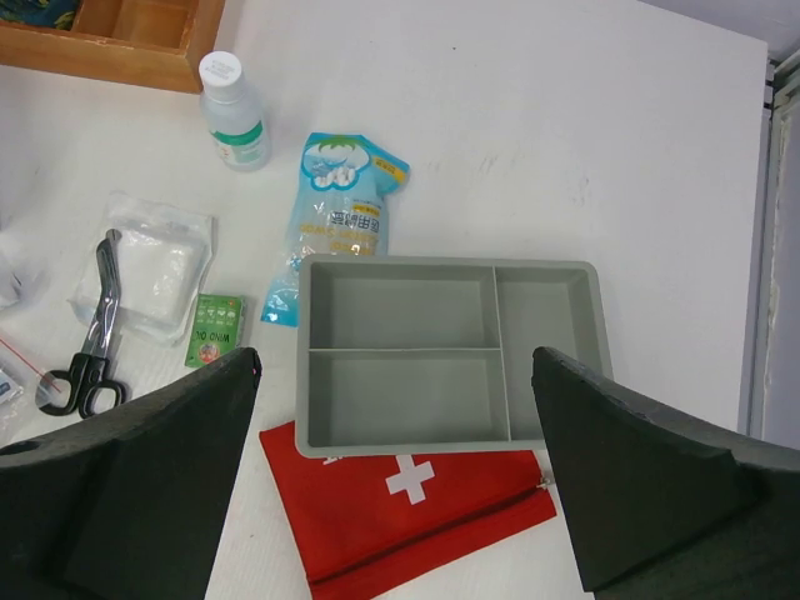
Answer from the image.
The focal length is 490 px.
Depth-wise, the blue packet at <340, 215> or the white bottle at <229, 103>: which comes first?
Pretty sure it's the white bottle.
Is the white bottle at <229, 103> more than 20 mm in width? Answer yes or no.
yes
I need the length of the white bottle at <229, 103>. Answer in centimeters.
around 9.8 cm
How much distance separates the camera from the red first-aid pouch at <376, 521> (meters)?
Around 0.350 m.
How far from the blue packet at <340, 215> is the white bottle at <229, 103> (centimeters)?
It's about 11.5 cm.
